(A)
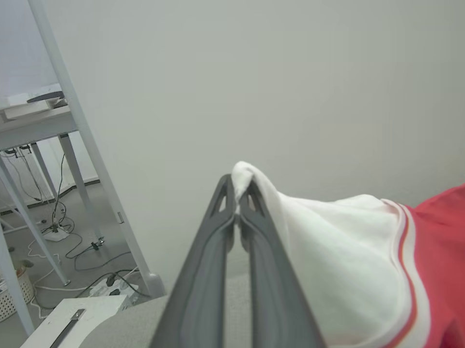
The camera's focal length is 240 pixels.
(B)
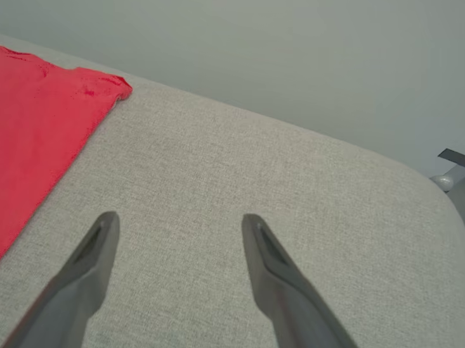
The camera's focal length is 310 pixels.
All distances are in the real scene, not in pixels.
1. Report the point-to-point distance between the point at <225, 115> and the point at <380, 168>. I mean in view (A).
416 mm
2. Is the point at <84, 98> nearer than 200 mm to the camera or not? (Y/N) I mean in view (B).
N
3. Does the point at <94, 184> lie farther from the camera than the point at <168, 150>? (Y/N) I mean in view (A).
Y
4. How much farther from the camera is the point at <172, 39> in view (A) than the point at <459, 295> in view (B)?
173 mm
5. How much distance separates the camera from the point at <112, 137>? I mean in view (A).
549 mm
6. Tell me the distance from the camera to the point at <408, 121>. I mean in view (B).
543 mm
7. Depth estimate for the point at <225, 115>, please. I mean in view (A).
543 mm
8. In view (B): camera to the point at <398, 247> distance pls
318 mm
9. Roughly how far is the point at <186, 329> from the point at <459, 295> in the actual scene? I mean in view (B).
257 mm
